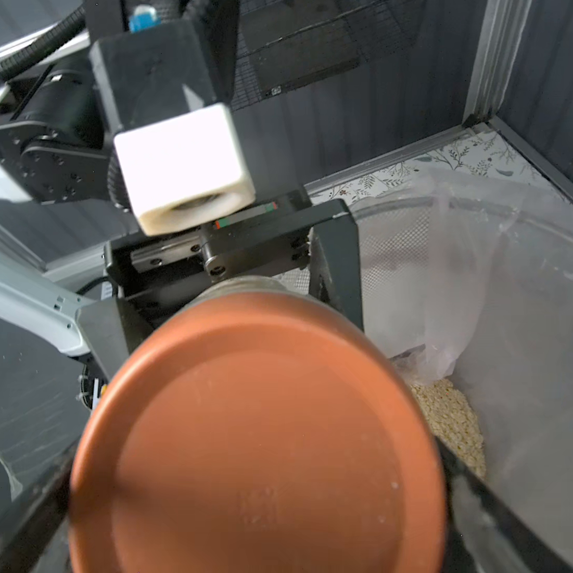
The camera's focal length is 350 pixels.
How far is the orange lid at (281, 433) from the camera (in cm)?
7.1
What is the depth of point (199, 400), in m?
0.072
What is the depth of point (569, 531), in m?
0.223
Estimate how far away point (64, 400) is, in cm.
59.9
